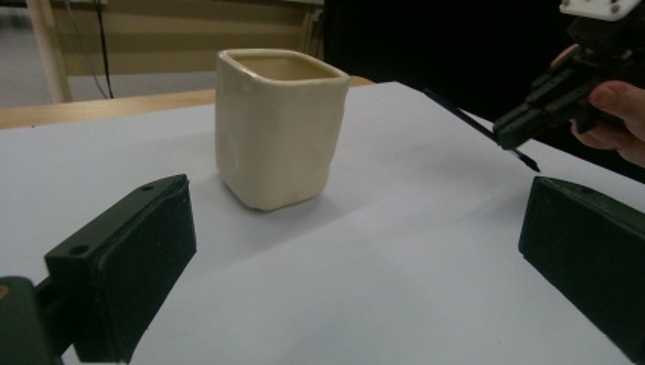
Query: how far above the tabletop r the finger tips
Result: The tool tip's height over the tabletop is 0.117 m.
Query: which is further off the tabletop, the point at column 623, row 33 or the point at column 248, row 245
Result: Of the point at column 623, row 33 and the point at column 248, row 245, the point at column 623, row 33 is higher.
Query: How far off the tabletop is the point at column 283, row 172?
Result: Measured up from the tabletop, the point at column 283, row 172 is at 0.044 m.
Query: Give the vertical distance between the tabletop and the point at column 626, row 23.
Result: Measured up from the tabletop, the point at column 626, row 23 is at 0.180 m.
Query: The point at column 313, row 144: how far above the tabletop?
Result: Measured up from the tabletop, the point at column 313, row 144 is at 0.063 m.
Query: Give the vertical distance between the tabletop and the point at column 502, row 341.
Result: Relative to the tabletop, the height of the point at column 502, row 341 is 0.000 m.
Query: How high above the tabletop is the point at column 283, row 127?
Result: Measured up from the tabletop, the point at column 283, row 127 is at 0.081 m.
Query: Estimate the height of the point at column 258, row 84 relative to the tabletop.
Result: The point at column 258, row 84 is 0.108 m above the tabletop.
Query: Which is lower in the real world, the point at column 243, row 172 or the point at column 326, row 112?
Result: Of the point at column 243, row 172 and the point at column 326, row 112, the point at column 243, row 172 is lower.
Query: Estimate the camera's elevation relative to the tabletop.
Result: The camera is 0.178 m above the tabletop.
